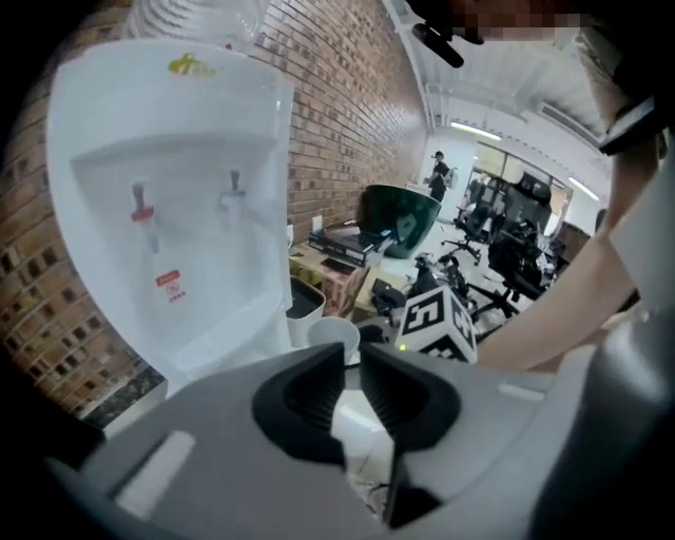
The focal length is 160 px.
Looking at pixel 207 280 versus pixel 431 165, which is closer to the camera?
pixel 207 280

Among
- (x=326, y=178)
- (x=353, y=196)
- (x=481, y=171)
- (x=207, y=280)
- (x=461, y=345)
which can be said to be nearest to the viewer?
(x=461, y=345)

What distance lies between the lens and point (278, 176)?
0.712 ft

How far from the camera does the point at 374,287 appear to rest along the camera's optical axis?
684mm

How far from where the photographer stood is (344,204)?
1.202 meters

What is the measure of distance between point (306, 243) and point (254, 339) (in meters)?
0.735

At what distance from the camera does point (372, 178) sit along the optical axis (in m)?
1.476

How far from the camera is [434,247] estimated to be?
7.134 feet

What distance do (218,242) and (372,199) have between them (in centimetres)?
136.0

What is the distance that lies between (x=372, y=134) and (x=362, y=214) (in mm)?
758

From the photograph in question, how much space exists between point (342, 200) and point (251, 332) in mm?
1119

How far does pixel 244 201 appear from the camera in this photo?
200 millimetres

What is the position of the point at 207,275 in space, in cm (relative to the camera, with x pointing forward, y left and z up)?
(19.7, 20.9, -1.2)

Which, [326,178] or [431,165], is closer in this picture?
[326,178]

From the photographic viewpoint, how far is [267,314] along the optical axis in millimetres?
286

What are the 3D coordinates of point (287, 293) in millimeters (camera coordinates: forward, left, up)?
(353, 134, -60)

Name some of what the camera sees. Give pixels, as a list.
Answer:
- water dispenser (179, 212)
- cup (333, 335)

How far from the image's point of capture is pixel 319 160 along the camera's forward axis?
0.784m
